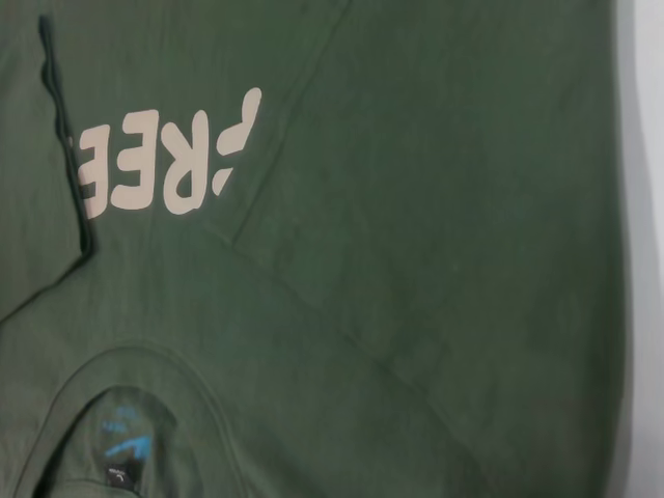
Q1. How far away from the viewer does the collar seen at x=196, y=394 sit in mm?
A1. 288

Q2. In this picture, how far from the camera is point x=423, y=473 in mm?
A2. 216

Q3. how much farther is point x=25, y=351 compared to point x=115, y=329
(in mm)
A3. 51

Q4. Find the distance between point x=205, y=285 and the collar seen at x=196, y=394. (in mm)
A4. 50

Q5. Depth reading at point x=396, y=110 in mm?
A5. 241

